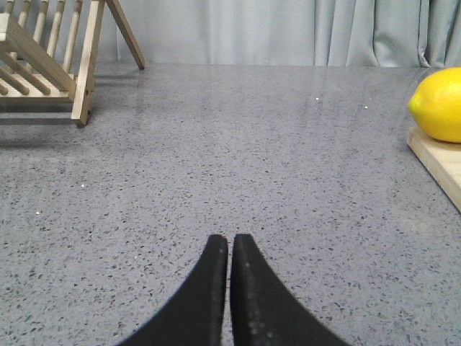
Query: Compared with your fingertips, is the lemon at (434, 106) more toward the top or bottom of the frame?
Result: top
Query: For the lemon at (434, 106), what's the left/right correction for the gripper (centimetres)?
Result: 17.1 to the right
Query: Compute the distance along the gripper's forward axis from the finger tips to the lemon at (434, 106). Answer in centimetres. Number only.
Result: 19.1
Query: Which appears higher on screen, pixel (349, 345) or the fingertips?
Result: the fingertips
